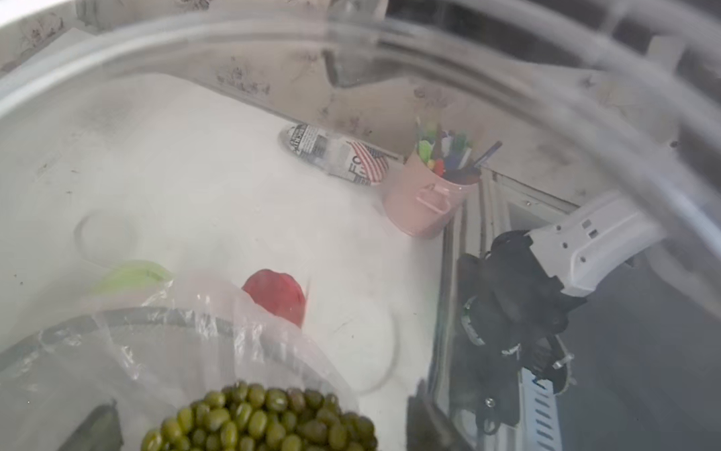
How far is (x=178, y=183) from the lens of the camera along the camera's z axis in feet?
1.962

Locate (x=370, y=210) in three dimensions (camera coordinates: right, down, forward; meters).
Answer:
(0.008, -0.025, 0.703)

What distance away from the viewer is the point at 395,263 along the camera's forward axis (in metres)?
0.660

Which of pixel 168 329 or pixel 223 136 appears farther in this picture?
pixel 223 136

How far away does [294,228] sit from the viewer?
62.9 cm

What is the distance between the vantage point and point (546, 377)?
0.583 metres

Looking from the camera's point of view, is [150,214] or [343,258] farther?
[343,258]

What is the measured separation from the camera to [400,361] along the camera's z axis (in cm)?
57.5

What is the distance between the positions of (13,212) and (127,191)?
137 millimetres

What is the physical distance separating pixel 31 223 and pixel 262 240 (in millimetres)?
289

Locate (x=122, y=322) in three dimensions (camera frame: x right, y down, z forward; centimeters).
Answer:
(-11.8, 4.5, 21.1)

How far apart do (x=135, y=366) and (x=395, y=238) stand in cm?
50.4

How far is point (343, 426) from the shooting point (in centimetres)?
8.8

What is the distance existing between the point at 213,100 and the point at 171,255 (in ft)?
0.970

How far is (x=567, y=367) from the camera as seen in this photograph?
574 mm

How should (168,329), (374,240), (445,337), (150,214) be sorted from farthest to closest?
(374,240) → (445,337) → (150,214) → (168,329)

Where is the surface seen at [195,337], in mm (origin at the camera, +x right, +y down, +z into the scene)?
(-84, 52, 223)

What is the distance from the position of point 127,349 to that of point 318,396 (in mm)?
157

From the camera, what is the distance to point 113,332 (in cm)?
20.8

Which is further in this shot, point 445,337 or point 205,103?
point 205,103

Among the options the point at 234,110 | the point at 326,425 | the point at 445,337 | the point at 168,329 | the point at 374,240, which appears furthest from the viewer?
the point at 234,110

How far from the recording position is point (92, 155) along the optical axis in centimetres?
56.7

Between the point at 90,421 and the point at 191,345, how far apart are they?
0.499ft
